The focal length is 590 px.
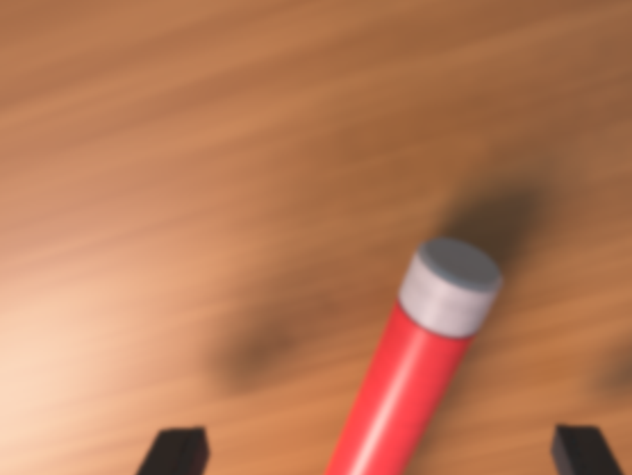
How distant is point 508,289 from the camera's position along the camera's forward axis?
0.340ft

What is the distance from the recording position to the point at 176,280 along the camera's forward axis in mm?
111

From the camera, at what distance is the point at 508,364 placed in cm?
11.2

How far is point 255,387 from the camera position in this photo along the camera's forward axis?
12.2 centimetres

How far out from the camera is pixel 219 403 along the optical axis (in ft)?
0.410

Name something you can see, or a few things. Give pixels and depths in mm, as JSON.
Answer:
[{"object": "marker", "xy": [396, 403], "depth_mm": 100}]
